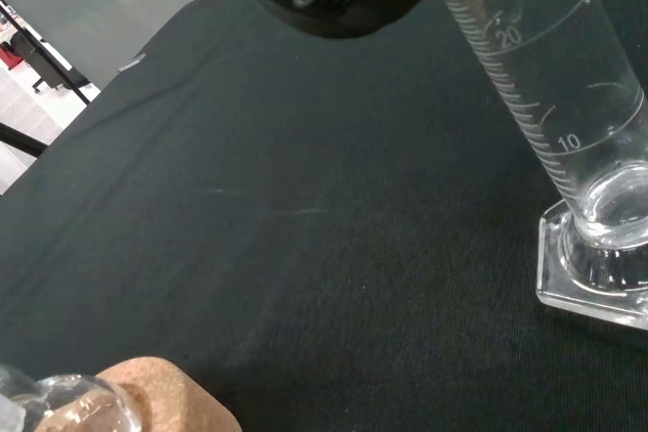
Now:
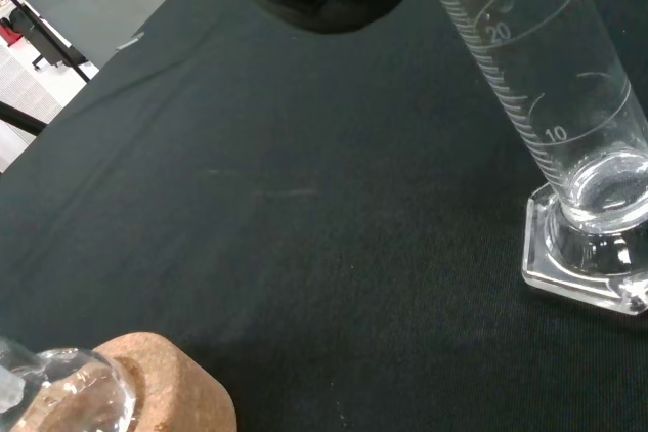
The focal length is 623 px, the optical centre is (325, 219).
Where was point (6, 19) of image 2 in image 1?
[7, 43]
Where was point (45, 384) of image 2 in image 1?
[47, 413]
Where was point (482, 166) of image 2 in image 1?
[497, 183]
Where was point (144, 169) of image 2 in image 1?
[147, 189]
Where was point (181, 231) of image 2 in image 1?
[185, 252]
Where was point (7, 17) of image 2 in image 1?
[8, 41]
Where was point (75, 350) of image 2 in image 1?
[78, 377]
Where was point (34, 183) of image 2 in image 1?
[34, 205]
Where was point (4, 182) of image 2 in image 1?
[3, 205]
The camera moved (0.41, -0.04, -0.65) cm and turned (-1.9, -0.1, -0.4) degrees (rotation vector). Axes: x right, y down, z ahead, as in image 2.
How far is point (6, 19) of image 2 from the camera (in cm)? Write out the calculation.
In image 1: (7, 43)
Lens distortion: small
Without the rotation = (7, 43) rotated by (1.9, 0.1, 0.4) degrees = (6, 18)
Disparity in y = 18 − 19 = -1 px, too small to triangulate
Depth by eye ≈ 420.4 cm
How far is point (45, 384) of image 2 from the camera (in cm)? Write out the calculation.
In image 1: (47, 413)
Lens distortion: small
Without the rotation = (47, 413) rotated by (1.9, 0.1, 0.4) degrees = (50, 389)
Disparity in x = 50 − 45 = 5 px, too small to triangulate
Depth by eye ≈ 18.0 cm
